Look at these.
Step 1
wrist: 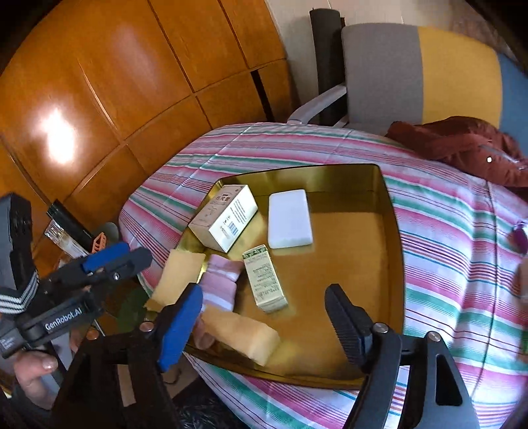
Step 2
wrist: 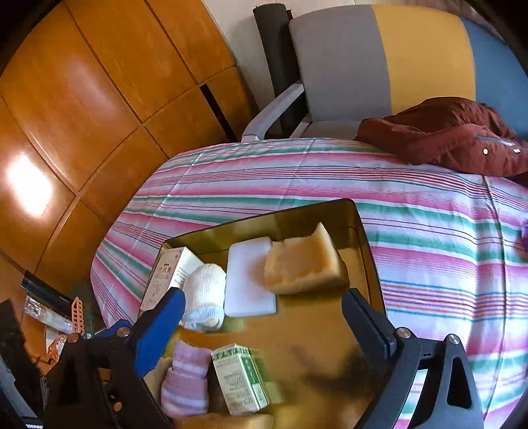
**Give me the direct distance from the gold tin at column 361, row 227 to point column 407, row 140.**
18.1 cm

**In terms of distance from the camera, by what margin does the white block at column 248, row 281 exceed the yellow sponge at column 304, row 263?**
4.2 cm

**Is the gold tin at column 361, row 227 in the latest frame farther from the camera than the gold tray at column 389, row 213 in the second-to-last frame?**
no

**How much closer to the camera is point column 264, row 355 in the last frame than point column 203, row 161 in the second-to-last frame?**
36.4 cm

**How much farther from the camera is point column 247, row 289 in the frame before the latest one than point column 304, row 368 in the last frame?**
8.6 cm

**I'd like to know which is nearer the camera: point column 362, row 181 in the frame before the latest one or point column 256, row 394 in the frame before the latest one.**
point column 256, row 394 in the frame before the latest one

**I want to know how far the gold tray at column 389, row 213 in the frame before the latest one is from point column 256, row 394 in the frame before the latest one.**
25.0 cm

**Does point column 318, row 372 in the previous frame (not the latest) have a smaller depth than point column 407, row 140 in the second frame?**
yes

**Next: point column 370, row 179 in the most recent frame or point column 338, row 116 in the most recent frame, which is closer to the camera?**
point column 370, row 179 in the most recent frame

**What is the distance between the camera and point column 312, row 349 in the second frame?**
17.4 cm

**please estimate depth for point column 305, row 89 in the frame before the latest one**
111.8 cm

